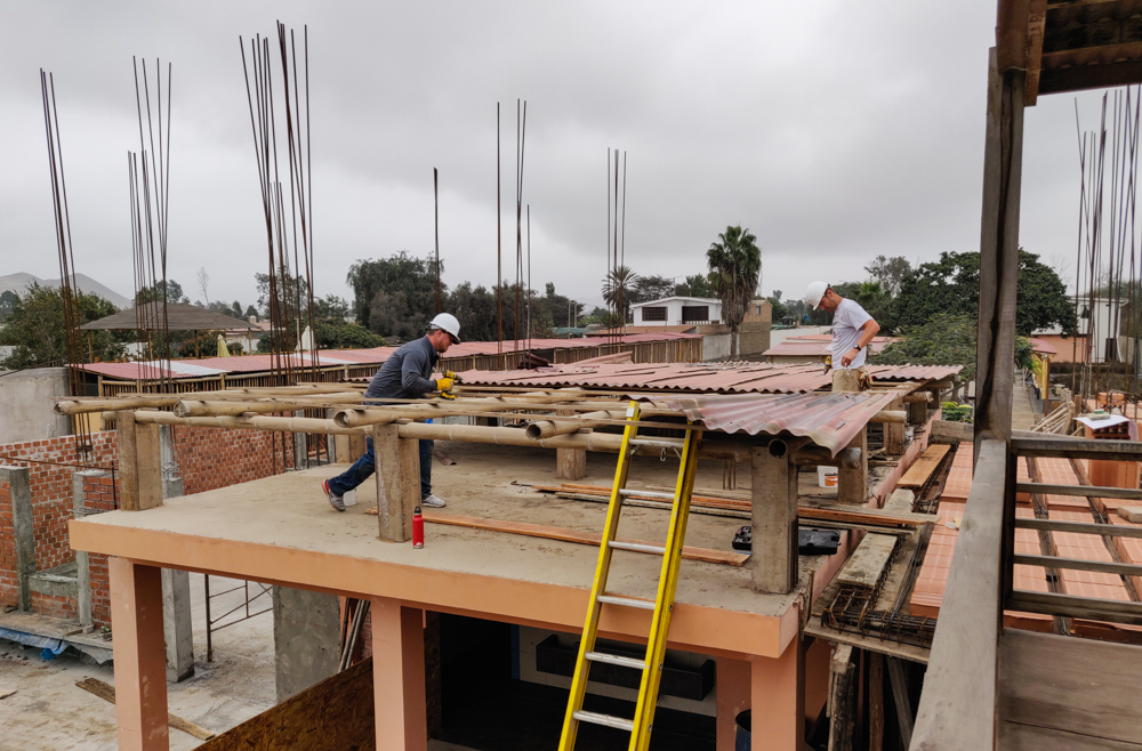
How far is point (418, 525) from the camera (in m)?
5.473
